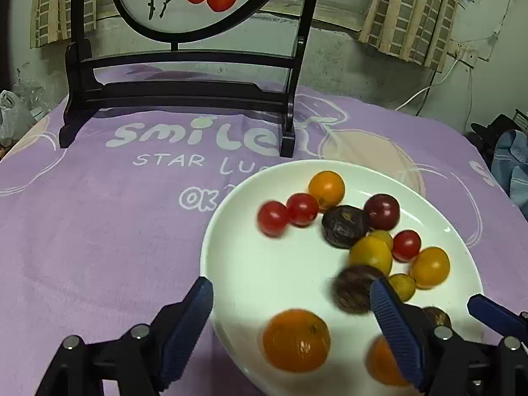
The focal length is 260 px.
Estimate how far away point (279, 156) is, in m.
0.327
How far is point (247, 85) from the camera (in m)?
0.335
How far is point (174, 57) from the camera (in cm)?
28.4
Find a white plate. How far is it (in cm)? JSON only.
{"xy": [261, 276], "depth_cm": 20.3}
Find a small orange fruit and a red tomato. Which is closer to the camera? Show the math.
Small orange fruit: at (296, 339), depth ≈ 13.9 cm
Red tomato: at (303, 209), depth ≈ 23.1 cm
Compare the depths: 13.9 < 23.1
Closer: small orange fruit
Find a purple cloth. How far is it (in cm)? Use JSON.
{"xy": [82, 239], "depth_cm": 18.3}
